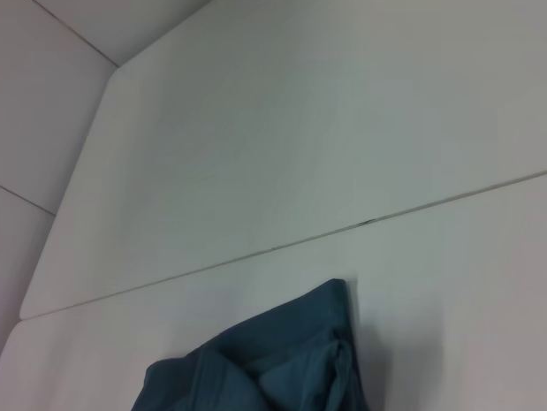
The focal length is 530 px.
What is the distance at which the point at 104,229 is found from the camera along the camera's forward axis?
85.6cm

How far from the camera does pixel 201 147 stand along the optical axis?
2.542ft

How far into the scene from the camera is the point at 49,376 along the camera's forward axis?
73.9cm

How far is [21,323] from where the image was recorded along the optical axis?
0.889 meters

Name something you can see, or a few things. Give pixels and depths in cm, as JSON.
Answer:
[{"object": "shirt", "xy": [272, 374], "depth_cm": 43.5}]

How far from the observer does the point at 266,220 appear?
1.930 feet

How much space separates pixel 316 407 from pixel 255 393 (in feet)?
0.197

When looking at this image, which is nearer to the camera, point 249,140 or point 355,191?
point 355,191

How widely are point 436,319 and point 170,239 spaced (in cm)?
40.4

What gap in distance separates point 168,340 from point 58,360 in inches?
9.43

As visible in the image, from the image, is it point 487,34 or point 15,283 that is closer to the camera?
point 487,34

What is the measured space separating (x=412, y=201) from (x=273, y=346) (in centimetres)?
17.9

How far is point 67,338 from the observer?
75.8 centimetres

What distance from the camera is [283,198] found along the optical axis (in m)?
0.589

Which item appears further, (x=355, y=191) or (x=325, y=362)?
(x=355, y=191)

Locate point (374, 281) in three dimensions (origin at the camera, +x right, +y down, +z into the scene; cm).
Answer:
(8.5, 6.4, 45.0)

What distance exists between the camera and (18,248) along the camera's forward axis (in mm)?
981

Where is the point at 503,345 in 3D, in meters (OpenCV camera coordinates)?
(0.151, 0.092, 0.355)
